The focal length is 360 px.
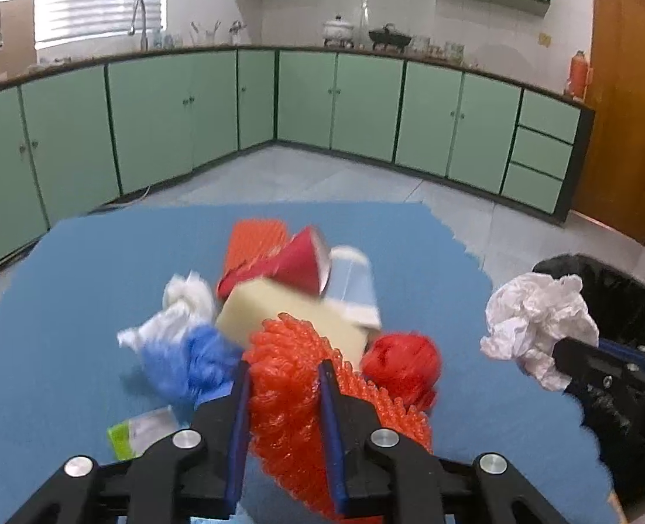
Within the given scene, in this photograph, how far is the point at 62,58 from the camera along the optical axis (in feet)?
4.141

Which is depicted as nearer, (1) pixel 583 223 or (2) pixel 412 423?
(2) pixel 412 423

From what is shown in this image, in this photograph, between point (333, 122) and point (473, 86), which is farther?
point (333, 122)

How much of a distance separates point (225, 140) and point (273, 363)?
2203 mm

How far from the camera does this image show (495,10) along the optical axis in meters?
1.805

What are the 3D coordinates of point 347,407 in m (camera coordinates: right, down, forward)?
(0.007, 0.038, 0.090)

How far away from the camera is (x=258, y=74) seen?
2.153 meters

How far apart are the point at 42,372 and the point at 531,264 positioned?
5.622 feet

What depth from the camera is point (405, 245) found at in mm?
433

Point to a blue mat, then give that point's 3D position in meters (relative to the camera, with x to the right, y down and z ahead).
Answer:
(21, 348), at (-0.269, 0.076, 0.231)

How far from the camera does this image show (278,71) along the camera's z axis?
227.9cm

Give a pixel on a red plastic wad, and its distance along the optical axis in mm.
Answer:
(404, 363), 224 mm

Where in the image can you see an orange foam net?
(290,407)

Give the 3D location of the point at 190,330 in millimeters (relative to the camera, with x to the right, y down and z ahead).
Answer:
(-89, 47, 229)

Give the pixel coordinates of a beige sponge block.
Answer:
(274, 308)

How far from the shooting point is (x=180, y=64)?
1.558 meters

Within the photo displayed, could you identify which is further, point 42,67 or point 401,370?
point 42,67

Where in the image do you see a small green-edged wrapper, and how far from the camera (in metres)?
(141, 433), 0.178 metres

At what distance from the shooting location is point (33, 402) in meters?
0.192

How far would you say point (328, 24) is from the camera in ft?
6.974

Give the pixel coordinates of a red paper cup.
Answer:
[302, 263]

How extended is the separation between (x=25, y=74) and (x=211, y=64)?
1.073 metres

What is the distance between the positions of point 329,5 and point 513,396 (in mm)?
2957
